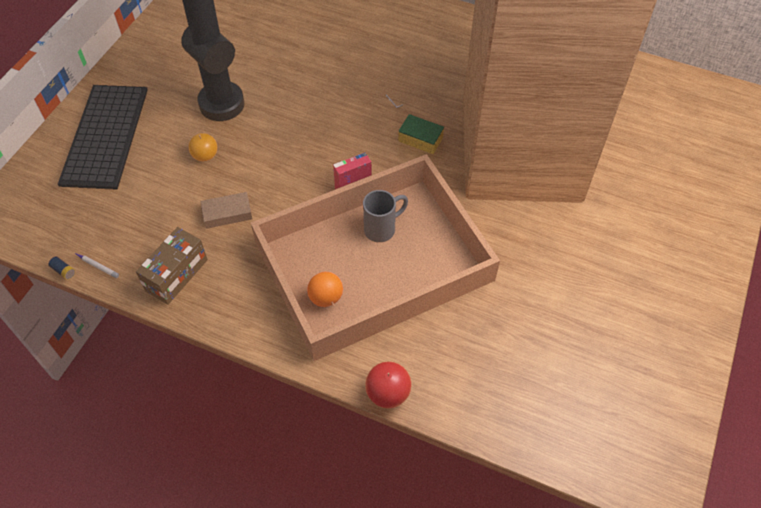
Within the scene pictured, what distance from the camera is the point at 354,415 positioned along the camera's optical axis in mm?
2183

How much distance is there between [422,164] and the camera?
5.461 ft

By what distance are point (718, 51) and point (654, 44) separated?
14.7 centimetres

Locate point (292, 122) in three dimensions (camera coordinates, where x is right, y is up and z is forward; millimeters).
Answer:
(-205, 304, 1812)

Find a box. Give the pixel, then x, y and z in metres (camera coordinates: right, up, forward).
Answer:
[226, 209], at (-0.324, 0.092, 1.641)

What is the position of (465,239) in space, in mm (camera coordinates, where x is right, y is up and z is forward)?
(175, 30, 1609)

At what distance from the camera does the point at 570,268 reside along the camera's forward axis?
159.4cm

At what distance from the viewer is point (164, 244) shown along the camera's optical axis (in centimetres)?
153.4

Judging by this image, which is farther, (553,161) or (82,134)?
(82,134)

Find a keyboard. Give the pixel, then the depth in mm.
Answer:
[103,137], 1764 mm

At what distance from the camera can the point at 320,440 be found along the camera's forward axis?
2.144 m

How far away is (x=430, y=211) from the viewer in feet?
5.476

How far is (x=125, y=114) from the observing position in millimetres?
1806

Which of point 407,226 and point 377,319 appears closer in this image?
point 377,319

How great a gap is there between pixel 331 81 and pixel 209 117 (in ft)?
1.001

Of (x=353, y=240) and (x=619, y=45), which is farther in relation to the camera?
(x=353, y=240)

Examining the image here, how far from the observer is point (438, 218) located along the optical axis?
1.659 metres

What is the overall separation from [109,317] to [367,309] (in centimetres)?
113.5

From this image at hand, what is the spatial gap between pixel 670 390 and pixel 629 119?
2.215ft
